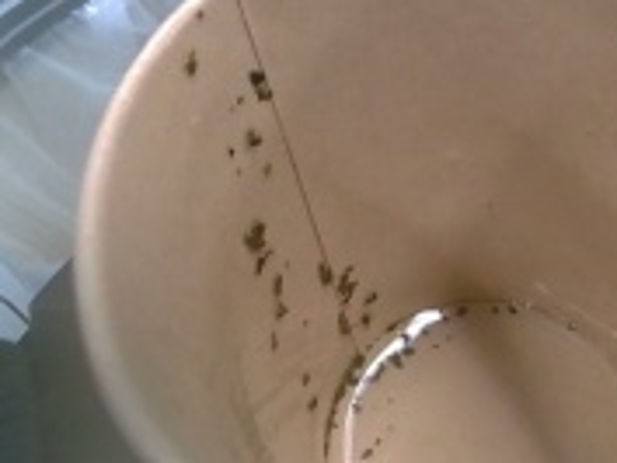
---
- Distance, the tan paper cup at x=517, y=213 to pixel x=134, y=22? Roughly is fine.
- 0.16 metres
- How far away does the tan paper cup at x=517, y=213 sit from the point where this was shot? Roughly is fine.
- 0.15 metres
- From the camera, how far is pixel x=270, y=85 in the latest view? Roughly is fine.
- 0.10 metres
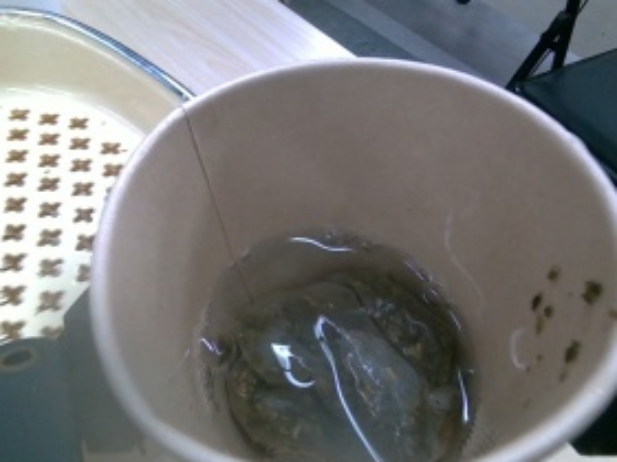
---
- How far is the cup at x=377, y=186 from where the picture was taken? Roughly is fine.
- 0.12 metres
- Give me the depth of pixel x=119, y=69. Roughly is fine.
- 0.17 metres
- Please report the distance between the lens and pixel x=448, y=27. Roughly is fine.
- 1.80 metres
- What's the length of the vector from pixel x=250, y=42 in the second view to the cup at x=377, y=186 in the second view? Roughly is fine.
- 0.32 metres
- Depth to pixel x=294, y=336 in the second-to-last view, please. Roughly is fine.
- 0.14 metres
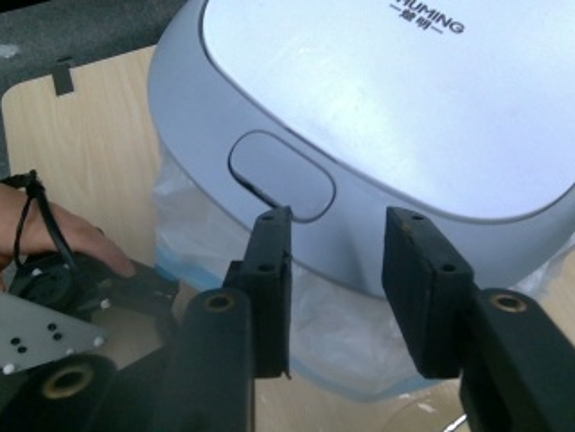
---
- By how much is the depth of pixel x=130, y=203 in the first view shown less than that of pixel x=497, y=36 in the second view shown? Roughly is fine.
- 1.73 metres
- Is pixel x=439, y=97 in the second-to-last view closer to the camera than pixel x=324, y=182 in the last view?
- yes
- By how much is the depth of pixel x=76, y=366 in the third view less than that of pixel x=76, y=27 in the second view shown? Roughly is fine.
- 0.11 metres
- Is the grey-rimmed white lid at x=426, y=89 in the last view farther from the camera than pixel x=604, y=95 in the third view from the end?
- yes
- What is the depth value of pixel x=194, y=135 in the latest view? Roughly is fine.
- 0.15 metres
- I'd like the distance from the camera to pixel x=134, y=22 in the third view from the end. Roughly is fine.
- 0.25 metres
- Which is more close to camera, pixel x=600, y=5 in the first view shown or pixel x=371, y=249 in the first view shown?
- pixel x=600, y=5 in the first view shown
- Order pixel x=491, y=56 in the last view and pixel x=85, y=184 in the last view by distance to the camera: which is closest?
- pixel x=491, y=56 in the last view
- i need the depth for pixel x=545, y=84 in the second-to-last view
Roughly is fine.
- 0.85 metres
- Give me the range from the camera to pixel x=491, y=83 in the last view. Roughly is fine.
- 0.15 metres
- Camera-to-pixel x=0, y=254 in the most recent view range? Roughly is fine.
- 0.28 metres
